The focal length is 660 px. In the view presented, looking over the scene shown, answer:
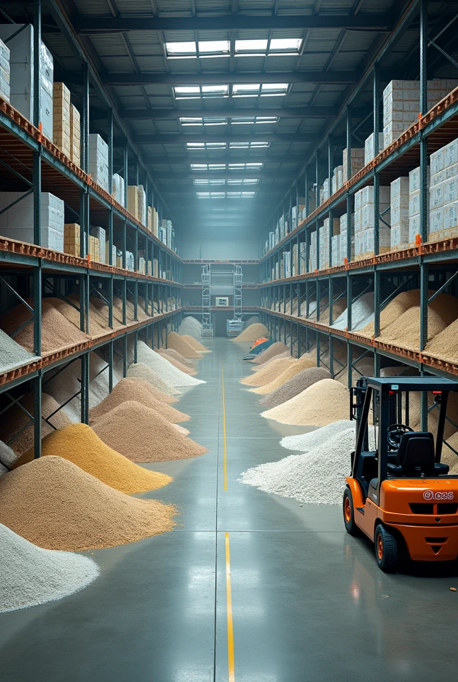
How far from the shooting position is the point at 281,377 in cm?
2133

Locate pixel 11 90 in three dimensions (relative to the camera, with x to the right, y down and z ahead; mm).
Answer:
(-3256, -3754, 9852)

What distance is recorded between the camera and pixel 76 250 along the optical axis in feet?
44.4

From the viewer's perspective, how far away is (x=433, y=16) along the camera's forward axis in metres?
13.1

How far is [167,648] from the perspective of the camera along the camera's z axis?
17.8 feet

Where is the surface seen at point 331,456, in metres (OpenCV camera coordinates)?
(1.63, 1.83, 10.45)

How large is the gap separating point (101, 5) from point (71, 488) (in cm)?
960

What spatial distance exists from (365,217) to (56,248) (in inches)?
275

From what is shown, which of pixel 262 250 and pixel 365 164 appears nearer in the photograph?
pixel 365 164

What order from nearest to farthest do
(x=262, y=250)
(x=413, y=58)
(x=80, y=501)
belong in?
1. (x=80, y=501)
2. (x=413, y=58)
3. (x=262, y=250)

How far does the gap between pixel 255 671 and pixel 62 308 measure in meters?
10.8

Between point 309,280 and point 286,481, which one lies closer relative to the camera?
point 286,481

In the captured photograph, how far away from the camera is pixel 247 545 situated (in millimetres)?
7930

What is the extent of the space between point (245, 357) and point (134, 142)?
44.4ft

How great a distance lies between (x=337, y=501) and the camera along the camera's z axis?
9602mm

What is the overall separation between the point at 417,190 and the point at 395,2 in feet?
13.8

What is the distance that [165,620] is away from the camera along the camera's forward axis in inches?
234

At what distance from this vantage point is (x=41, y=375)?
9.92m

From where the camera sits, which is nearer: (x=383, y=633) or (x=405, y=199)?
(x=383, y=633)

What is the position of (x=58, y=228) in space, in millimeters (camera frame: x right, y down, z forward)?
(-3091, -2043, 11906)

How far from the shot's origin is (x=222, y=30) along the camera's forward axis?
1412 cm

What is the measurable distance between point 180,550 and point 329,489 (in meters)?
3.03

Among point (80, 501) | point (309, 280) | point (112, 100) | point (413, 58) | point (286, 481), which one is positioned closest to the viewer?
point (80, 501)
